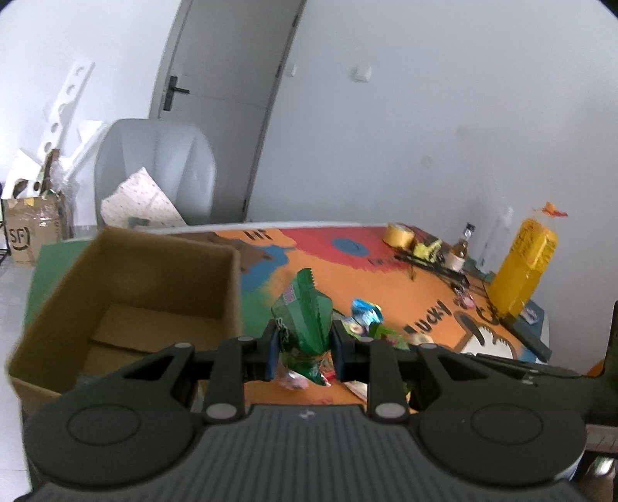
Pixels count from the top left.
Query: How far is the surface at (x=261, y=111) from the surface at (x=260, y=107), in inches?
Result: about 1 inch
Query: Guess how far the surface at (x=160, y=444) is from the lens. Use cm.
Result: about 4 centimeters
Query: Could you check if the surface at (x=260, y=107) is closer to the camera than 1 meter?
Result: no
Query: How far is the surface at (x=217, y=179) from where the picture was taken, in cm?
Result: about 202 centimeters
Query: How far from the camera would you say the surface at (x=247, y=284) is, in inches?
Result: about 17 inches
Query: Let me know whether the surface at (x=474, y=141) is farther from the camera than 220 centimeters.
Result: no
